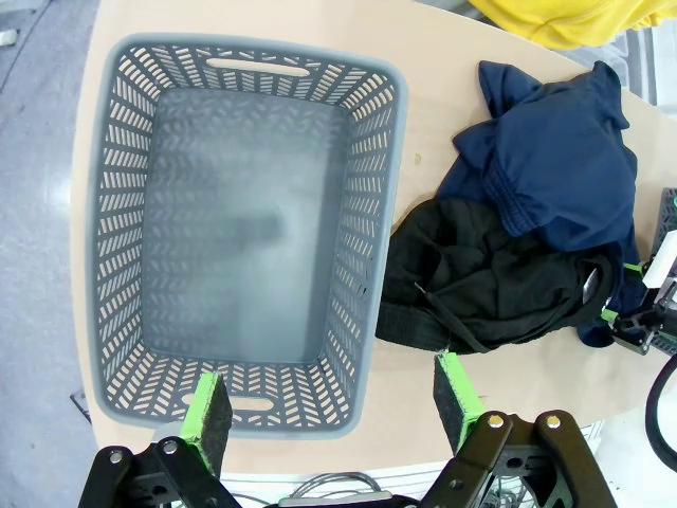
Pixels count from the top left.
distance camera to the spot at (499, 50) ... 39.5 cm
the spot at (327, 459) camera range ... 45.6 cm
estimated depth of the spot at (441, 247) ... 39.2 cm
